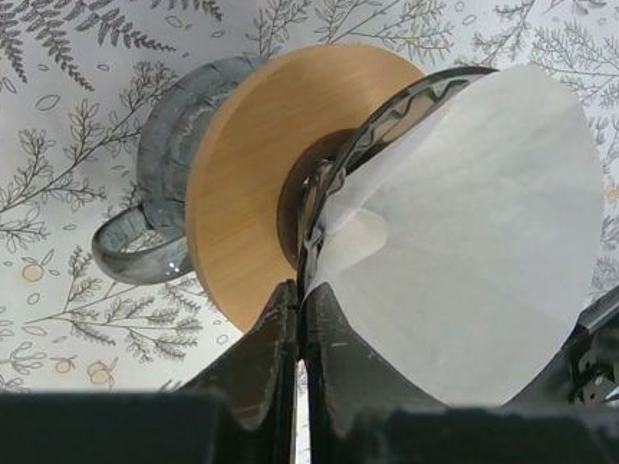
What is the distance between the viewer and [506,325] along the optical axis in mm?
179

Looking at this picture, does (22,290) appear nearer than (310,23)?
Yes

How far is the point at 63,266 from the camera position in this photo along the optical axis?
0.912 ft

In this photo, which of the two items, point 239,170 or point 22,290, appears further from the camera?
point 22,290

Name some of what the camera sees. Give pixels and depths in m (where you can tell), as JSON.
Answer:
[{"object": "round wooden collar", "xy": [250, 186], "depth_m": 0.195}, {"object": "glass jug", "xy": [167, 157]}, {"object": "dripper", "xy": [402, 107], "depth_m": 0.142}, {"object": "coffee filter", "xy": [474, 250], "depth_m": 0.174}]

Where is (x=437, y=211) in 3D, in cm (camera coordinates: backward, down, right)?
(-16.6, -0.6, 3.8)

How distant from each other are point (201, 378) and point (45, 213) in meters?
0.213

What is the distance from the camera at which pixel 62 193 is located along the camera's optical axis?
268mm

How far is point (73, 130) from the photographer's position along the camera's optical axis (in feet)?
0.859

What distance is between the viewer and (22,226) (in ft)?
0.867

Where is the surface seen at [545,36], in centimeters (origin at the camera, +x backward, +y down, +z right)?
(-37.6, -13.2, 15.9)

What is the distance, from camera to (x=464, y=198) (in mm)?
165

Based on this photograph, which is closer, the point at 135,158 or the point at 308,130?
the point at 308,130

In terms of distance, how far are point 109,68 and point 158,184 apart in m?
0.059

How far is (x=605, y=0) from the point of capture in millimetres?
392

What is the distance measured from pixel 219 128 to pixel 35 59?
0.385 ft

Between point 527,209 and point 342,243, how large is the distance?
0.064 m

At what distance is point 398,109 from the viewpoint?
141 mm
